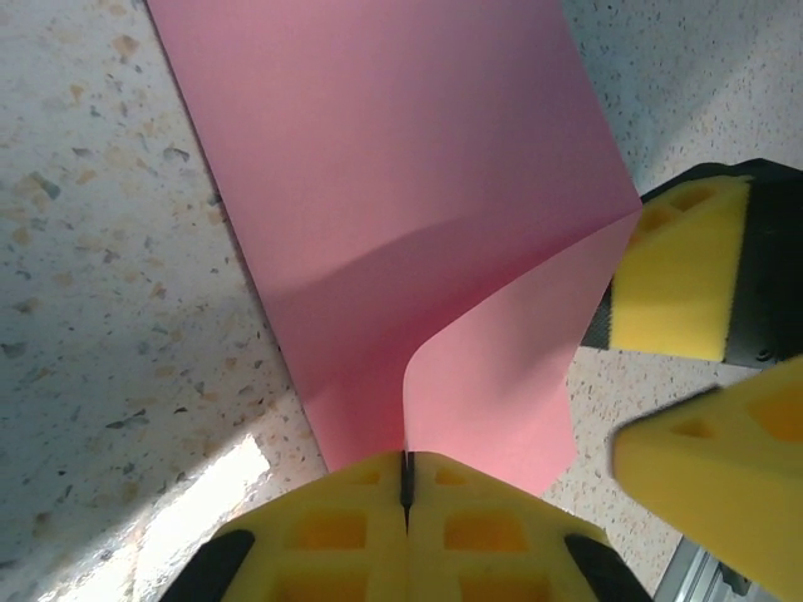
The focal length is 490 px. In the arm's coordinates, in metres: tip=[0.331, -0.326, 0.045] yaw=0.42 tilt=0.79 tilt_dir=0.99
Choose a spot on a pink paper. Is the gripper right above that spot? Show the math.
Pink paper: at (430, 197)
Spot straight below the gripper: (323, 434)
Offset right in the image ≈ 0.029 m
Offset up in the image ≈ 0.058 m
Image right, in the arm's axes = (cos(yaw), sin(yaw)) = (cos(0.42), sin(0.42)) = (0.913, 0.408)
Image up, in the arm's axes = (-sin(yaw), cos(yaw)) = (-0.408, 0.913)
Move = offset right × image right + offset up × image up = 0.029 × (0.913, 0.408) + 0.058 × (-0.408, 0.913) = (0.003, 0.065) m
Target = tip + move = (0.331, -0.326) + (0.003, 0.065) = (0.334, -0.261) m
Length of the move = √(0.003² + 0.065²) = 0.065 m
Lined up (within 0.02 m)? 0.065 ≥ 0.02, so no
